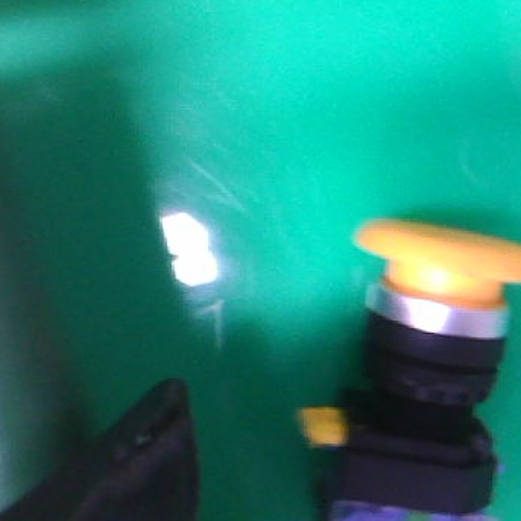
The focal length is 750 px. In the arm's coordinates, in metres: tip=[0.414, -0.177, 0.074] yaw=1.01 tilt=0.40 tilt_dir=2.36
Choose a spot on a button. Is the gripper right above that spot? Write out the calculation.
Button: pixel (433, 382)
Spot straight below the gripper: (371, 394)
Error right in the image ≈ 0.011 m
Error up in the image ≈ 0.003 m
Image right, in the arm's axes = (cos(yaw), sin(yaw)) = (cos(1.01), sin(1.01)) = (0.532, 0.847)
Image up, in the arm's axes = (-sin(yaw), cos(yaw)) = (-0.847, 0.532)
Move = error right * image right + error up * image up = 0.011 * (0.532, 0.847) + 0.003 * (-0.847, 0.532) = (0.003, 0.011) m
Goal = tip + move = (0.414, -0.177) + (0.003, 0.011) = (0.417, -0.166) m
Length of the move = sqrt(0.003^2 + 0.011^2) = 0.011 m
Lined up (within 0.02 m)? 0.011 < 0.02, so yes
